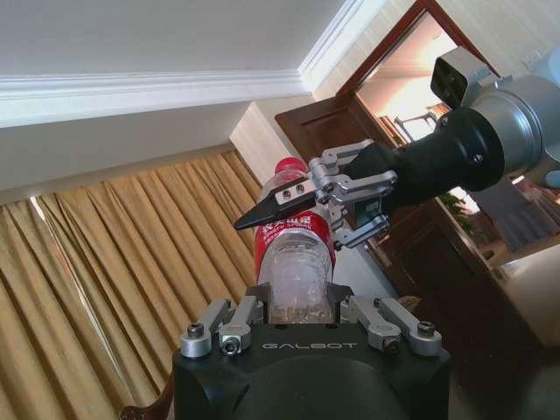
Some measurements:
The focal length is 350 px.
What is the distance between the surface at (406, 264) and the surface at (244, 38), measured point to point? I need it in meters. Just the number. 1.82
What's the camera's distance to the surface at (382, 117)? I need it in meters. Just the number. 2.72
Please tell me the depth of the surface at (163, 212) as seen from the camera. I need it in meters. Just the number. 2.64
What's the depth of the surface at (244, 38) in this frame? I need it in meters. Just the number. 2.27
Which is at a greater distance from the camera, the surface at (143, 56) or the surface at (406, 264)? surface at (406, 264)
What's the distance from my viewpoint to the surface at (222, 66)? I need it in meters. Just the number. 2.41
